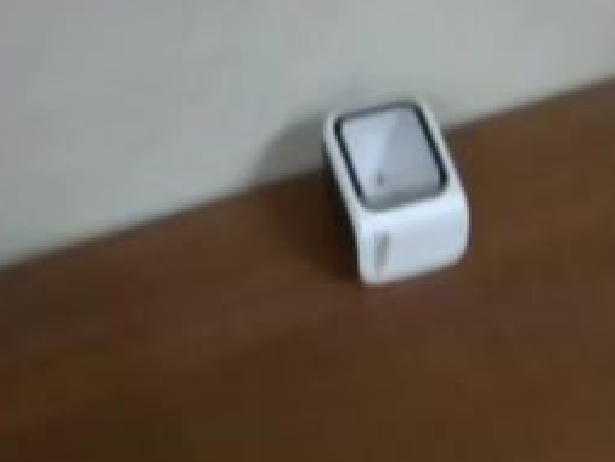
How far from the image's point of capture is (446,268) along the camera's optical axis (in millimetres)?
640

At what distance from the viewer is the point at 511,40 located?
68.3cm

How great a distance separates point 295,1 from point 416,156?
0.148 m

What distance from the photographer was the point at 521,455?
1.766ft

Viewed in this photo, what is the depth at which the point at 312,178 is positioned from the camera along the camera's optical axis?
27.85 inches

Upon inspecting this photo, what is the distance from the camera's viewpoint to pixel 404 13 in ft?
2.023

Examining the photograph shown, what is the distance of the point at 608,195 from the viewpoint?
0.685 metres

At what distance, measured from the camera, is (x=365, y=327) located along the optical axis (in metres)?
0.608

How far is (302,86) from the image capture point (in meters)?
0.632

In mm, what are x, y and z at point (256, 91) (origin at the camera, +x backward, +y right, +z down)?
(-619, -40, -109)

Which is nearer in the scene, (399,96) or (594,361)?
(594,361)

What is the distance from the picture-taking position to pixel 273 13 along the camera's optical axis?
57.0 cm

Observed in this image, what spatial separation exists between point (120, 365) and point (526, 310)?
31.4 cm

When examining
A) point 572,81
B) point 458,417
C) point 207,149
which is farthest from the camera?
point 572,81

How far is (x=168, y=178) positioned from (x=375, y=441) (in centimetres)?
27.1

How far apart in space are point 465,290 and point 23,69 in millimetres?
366

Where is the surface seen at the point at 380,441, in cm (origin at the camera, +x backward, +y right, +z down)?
(-54.7, 5.0, 14.6)

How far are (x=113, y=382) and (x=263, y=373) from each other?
0.113 metres

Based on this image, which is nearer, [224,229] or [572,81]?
[224,229]

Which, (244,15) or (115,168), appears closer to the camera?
(244,15)

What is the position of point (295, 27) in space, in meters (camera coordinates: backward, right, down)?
(-0.587, -0.009, -0.149)

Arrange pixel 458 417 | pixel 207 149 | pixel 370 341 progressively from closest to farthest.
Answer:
1. pixel 458 417
2. pixel 370 341
3. pixel 207 149

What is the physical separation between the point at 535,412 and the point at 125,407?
11.59 inches
